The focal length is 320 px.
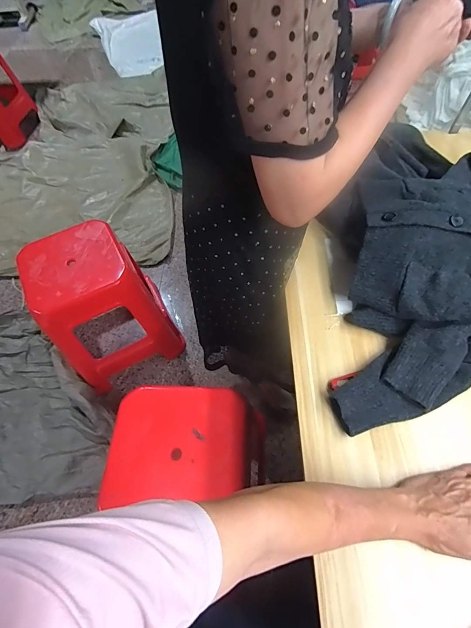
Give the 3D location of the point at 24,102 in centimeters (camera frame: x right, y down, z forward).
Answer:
(-135.5, -135.7, 202.6)

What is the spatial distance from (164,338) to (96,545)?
106.1 cm

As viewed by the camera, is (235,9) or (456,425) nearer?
(235,9)

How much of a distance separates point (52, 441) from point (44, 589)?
1.179 m

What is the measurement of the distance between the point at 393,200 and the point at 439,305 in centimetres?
21.9

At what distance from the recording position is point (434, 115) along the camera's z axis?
187.0cm

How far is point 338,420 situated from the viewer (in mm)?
511

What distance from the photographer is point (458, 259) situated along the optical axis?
1.881ft

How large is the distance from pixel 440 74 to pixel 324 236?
188.2cm

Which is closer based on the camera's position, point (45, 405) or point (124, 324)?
point (45, 405)

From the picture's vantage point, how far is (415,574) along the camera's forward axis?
1.402ft

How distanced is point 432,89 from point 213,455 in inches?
91.38

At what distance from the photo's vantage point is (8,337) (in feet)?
4.483

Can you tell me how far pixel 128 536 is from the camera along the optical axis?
0.234 metres

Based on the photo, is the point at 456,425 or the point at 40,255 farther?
the point at 40,255

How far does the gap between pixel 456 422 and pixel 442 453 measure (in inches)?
2.35

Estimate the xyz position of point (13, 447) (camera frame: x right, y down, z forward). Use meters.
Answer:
(-0.813, 0.491, 1.172)

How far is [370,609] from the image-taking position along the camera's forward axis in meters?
0.399

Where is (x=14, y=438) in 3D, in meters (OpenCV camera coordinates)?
(-0.823, 0.462, 1.188)

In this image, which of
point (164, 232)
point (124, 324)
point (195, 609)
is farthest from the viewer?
point (164, 232)

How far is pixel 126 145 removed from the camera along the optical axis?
1.871 meters

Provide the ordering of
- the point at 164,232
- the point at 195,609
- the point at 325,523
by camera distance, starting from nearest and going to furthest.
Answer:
the point at 195,609 < the point at 325,523 < the point at 164,232

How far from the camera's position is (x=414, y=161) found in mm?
732
